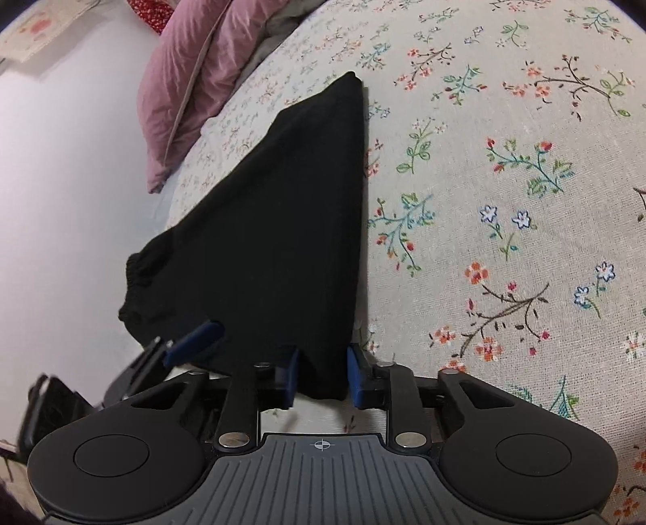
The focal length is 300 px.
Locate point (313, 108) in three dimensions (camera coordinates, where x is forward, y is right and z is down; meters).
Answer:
(0.234, -0.012, -0.151)

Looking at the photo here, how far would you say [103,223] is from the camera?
3.700 feet

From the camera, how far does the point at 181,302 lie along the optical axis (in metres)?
0.303

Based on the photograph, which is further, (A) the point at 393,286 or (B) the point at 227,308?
(B) the point at 227,308

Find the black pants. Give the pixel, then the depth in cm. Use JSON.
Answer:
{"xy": [282, 225], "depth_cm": 20.5}

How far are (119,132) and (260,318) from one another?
1.655 metres

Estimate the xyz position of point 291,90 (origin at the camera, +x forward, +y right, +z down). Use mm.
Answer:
(342, -48, -253)

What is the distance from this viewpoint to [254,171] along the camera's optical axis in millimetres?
264

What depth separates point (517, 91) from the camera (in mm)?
115

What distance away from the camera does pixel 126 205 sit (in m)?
1.199

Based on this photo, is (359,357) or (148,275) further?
(148,275)

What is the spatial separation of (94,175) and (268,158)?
1439mm

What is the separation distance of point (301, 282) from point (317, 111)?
0.516 feet

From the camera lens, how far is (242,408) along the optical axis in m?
0.068

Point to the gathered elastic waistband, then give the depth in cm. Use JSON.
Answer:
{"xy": [135, 278], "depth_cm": 37.2}

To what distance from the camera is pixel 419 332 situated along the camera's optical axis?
0.132m

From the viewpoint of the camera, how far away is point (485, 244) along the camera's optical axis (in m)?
0.118

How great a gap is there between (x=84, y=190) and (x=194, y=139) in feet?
2.778

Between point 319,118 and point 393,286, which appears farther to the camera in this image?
point 319,118
